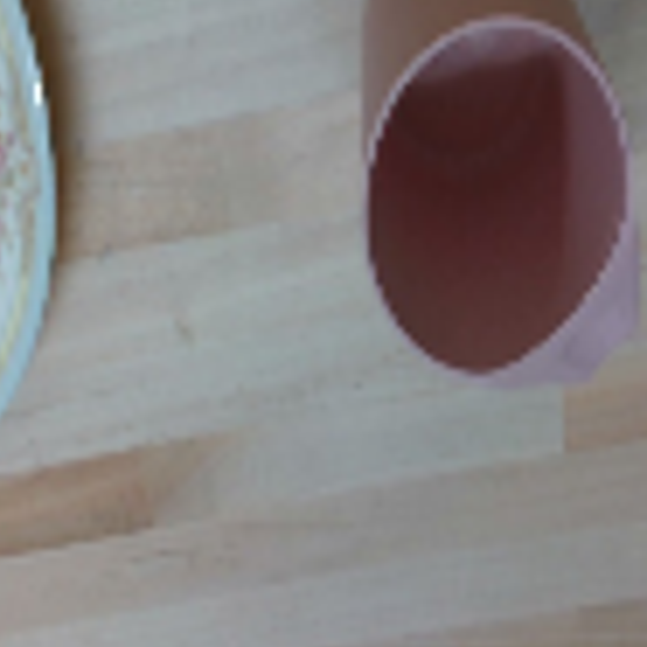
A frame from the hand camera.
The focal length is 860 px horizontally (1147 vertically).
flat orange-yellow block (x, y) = No flat orange-yellow block in this image
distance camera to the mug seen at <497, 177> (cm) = 32
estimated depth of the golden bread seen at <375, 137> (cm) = Not in the image
